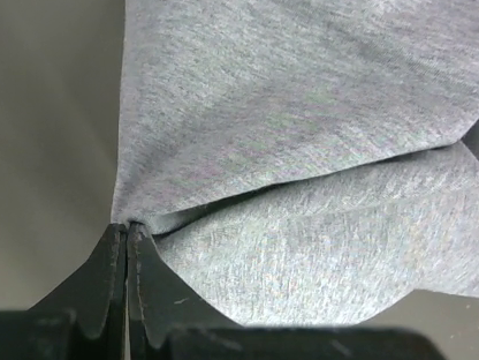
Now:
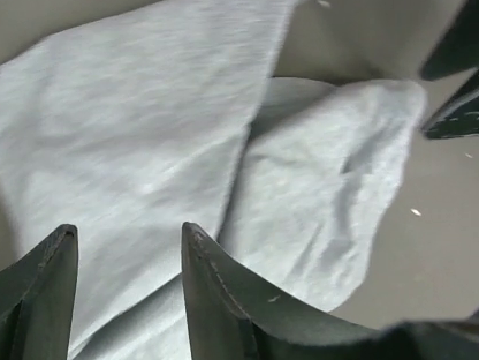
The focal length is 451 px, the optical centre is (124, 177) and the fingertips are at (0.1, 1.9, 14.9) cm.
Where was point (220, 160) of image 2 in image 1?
out of view
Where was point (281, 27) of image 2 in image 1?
out of view
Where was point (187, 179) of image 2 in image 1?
[453, 11]
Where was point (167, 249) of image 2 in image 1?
[395, 107]
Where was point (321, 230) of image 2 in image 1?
out of view
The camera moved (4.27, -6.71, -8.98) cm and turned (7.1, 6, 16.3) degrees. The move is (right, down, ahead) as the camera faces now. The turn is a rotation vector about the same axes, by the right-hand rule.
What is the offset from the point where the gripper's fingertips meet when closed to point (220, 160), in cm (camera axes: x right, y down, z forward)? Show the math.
In image 1: out of view, so can't triangulate
Estimated depth ≈ 26.7 cm
Right of the camera = (x - centre x) × depth / focal length = (220 - 124) × 26.7 / 451 = 5.7 cm
Down from the camera = (y - centre y) × depth / focal length = (160 - 177) × 26.7 / 451 = -1.0 cm
Offset = (right, down, depth) - fingertips = (5.7, -1.0, 26.7) - (0.1, 1.9, 14.9) = (5.6, -2.9, 11.8) cm
Would the fingertips close on that exact spot? no
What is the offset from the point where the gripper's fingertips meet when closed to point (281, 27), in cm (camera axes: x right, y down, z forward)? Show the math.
In image 1: out of view, so can't triangulate
Estimated depth ≈ 27.3 cm
Right of the camera = (x - centre x) × depth / focal length = (281 - 124) × 27.3 / 451 = 9.5 cm
Down from the camera = (y - centre y) × depth / focal length = (27 - 177) × 27.3 / 451 = -9.1 cm
Offset = (right, down, depth) - fingertips = (9.5, -9.1, 27.3) - (0.1, 1.9, 14.9) = (9.4, -11.0, 12.4) cm
Would the fingertips close on that exact spot? no
